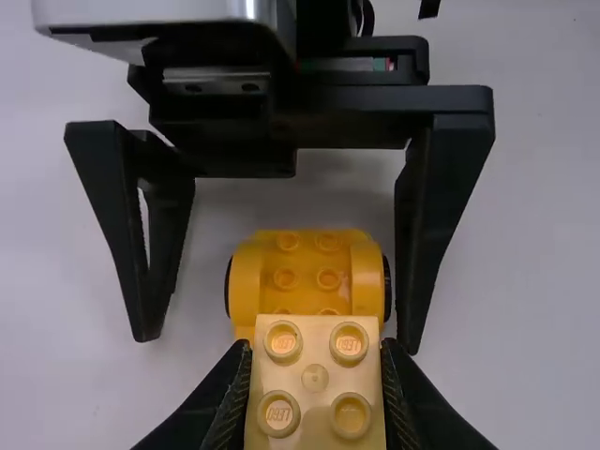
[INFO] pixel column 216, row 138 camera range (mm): 143
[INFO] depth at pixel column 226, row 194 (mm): 193
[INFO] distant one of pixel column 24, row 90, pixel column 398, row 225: pixel column 24, row 90
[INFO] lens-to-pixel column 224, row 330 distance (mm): 154
